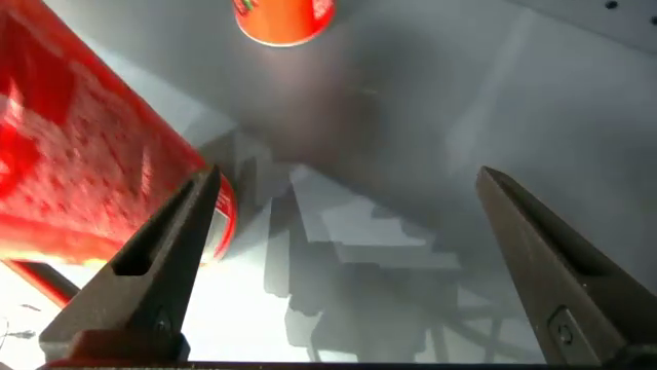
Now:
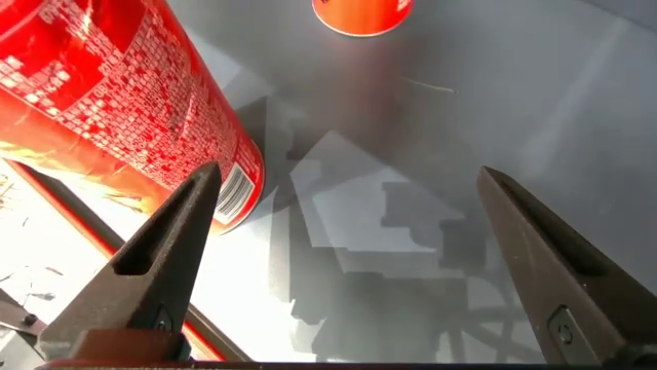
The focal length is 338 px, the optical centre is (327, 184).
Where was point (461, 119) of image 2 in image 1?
[388, 117]
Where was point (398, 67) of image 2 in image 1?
[326, 72]
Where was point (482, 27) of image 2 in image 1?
[405, 27]
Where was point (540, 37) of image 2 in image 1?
[459, 32]
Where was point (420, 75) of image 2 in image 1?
[347, 78]
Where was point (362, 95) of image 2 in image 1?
[293, 102]
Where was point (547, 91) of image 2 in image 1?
[468, 83]
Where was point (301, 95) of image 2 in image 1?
[233, 107]
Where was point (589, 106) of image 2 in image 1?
[507, 94]
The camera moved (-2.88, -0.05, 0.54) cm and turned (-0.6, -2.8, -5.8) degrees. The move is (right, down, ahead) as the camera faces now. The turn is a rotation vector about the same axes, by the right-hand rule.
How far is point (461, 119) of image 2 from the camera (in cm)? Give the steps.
Match in image 1: (388, 117)
Lens distortion: small
Corrected for the turn = (388, 117) rotated by (0.6, 2.8, 5.8) degrees = (412, 120)
Disparity in x = 412 − 461 = -49 px
Pixels from centre = 412 − 327 = 85 px
Depth = (focal length × move right − pixels from centre × move ahead) / disparity = (338 × (-2.88) − 85 × 0.54) / (-49) = (-973.44 − 45.9) / (-49) = -1019.34 / (-49) = 20.8 cm
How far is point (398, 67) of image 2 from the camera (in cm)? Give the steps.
Match in image 1: (326, 72)
Lens distortion: small
Corrected for the turn = (326, 72) rotated by (0.6, 2.8, 5.8) degrees = (354, 69)
Disparity in x = 354 − 398 = -44 px
Pixels from centre = 354 − 327 = 27 px
Depth = (focal length × move right − pixels from centre × move ahead) / disparity = (338 × (-2.88) − 27 × 0.54) / (-44) = (-973.44 − 14.58) / (-44) = -988.02 / (-44) = 22.5 cm
